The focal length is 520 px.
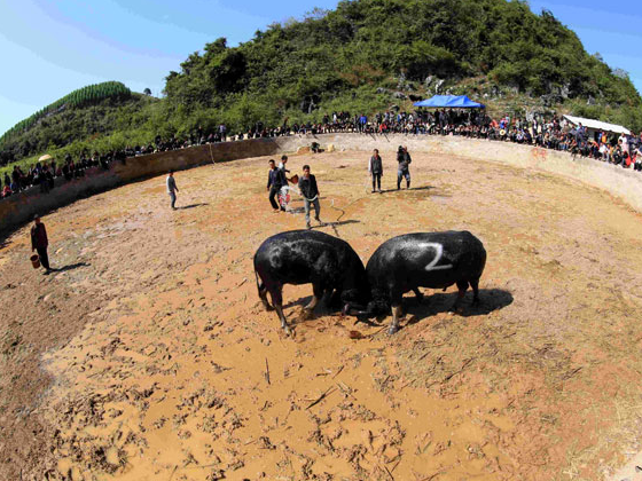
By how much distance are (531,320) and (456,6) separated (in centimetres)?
4415

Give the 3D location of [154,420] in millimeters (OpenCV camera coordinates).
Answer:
(-2373, 2579, 7391)

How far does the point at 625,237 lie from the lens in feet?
45.8

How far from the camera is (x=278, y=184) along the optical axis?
16.0 metres

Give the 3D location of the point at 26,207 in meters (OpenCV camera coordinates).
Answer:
(-10.51, -1.16, 18.96)

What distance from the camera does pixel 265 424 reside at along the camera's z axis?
7.12 m

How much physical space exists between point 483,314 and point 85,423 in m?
6.82

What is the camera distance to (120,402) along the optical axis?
25.7 ft

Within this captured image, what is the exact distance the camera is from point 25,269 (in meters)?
13.7

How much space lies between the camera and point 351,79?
39.8 meters

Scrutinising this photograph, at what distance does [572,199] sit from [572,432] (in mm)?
13157

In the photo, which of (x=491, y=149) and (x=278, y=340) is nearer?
(x=278, y=340)

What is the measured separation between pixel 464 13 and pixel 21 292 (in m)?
44.2

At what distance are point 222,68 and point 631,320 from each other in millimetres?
40560

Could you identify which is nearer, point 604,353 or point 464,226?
point 604,353

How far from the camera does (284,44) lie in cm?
4672

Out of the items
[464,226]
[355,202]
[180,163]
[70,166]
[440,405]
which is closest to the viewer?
[440,405]

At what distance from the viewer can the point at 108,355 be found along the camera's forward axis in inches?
358

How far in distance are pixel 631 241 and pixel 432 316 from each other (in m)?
7.78

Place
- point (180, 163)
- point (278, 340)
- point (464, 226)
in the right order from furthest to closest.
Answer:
point (180, 163) > point (464, 226) > point (278, 340)

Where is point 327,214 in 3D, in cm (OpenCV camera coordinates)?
(21, -79, 1591)

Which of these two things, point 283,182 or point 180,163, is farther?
point 180,163

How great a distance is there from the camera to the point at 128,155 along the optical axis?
83.3 ft
